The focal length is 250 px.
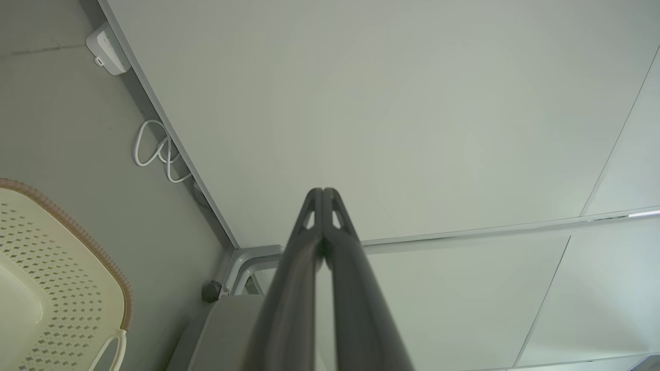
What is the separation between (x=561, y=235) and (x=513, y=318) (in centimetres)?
55.9

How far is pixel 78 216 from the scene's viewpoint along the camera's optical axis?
474 millimetres

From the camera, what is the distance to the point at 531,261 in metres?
0.906

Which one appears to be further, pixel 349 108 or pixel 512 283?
pixel 512 283

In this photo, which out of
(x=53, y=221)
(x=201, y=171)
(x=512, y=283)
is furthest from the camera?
(x=512, y=283)

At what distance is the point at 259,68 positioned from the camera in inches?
22.75

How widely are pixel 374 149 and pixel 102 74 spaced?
681mm

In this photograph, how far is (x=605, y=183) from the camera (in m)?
0.711

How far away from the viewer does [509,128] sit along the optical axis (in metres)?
0.638

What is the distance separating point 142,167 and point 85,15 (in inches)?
14.33

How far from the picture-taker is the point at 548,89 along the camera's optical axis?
1.908ft

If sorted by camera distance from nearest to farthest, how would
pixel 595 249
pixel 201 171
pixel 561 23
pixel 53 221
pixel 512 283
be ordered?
pixel 53 221 < pixel 561 23 < pixel 201 171 < pixel 595 249 < pixel 512 283

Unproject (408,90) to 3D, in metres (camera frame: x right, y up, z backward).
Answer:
(0.185, 0.207, -0.598)

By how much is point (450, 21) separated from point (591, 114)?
44.7 cm

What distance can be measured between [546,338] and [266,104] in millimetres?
1660

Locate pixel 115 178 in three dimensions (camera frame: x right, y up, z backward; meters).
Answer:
(-0.496, -0.002, -0.566)

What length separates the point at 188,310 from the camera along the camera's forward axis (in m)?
0.731

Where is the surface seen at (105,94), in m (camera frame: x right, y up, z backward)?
(-0.523, 0.196, -0.566)

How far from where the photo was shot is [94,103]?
21.08 inches

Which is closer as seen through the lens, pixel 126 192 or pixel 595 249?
pixel 126 192

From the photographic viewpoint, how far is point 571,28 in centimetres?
51.0

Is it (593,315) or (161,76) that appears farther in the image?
(593,315)

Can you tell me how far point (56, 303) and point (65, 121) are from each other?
33.7cm
